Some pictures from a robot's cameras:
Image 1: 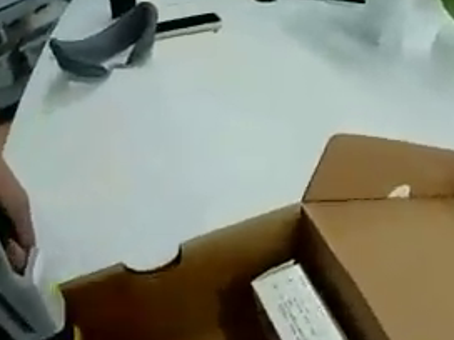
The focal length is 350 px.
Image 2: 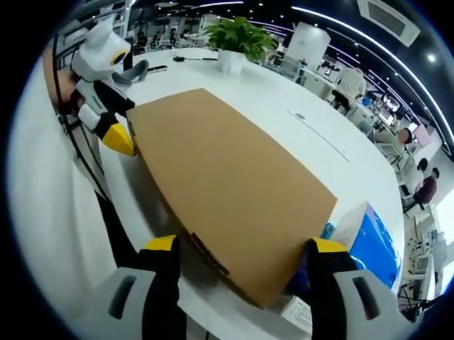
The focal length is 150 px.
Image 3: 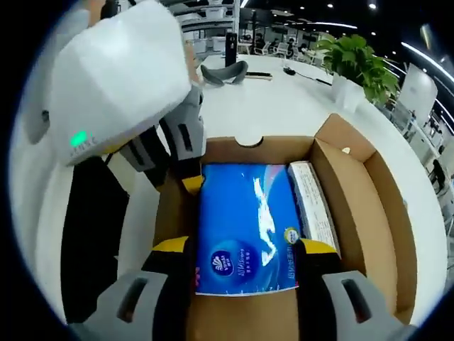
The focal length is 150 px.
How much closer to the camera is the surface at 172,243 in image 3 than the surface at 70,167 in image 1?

26.0 cm

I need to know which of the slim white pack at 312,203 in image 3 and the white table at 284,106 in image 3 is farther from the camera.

the white table

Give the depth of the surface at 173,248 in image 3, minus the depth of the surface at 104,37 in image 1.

-45.1 cm

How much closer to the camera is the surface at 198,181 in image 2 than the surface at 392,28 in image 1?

39.2 cm

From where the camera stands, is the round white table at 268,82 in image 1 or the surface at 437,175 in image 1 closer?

the surface at 437,175 in image 1

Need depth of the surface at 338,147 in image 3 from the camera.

around 16.8 cm

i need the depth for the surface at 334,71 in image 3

around 38.7 cm

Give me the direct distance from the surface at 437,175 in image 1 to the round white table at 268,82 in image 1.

around 29.1 cm

